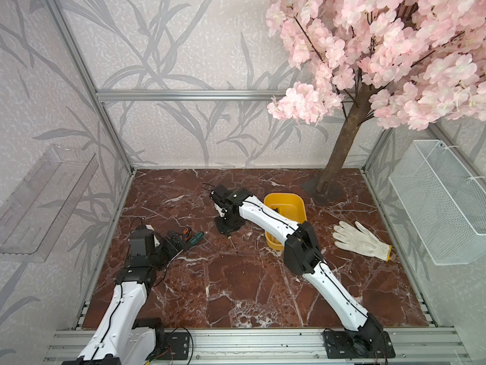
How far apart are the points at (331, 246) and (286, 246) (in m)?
0.420
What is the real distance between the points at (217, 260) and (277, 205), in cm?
33.9
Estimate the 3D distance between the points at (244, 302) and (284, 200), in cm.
42.0
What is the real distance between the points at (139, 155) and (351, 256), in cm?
103.5
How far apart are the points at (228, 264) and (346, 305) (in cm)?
41.5
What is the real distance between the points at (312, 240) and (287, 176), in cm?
57.3
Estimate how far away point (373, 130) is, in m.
1.118
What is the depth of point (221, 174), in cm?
120.4
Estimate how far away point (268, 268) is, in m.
0.910
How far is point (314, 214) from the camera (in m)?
1.065
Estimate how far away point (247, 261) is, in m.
0.925
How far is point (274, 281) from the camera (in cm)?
87.9
